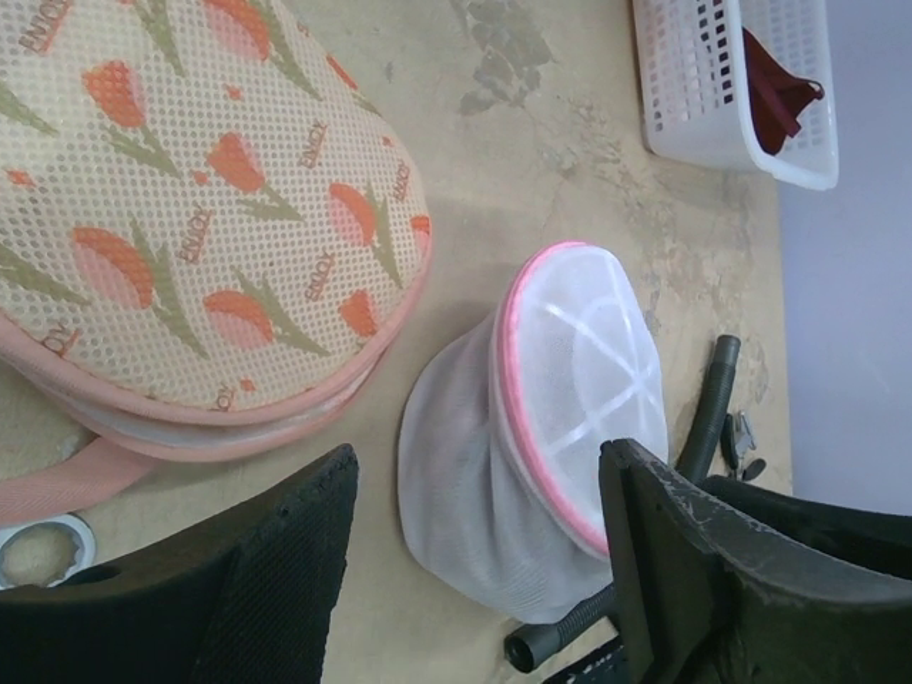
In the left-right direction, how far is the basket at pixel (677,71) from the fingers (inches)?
5.3 right

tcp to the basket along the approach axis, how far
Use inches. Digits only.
16.3

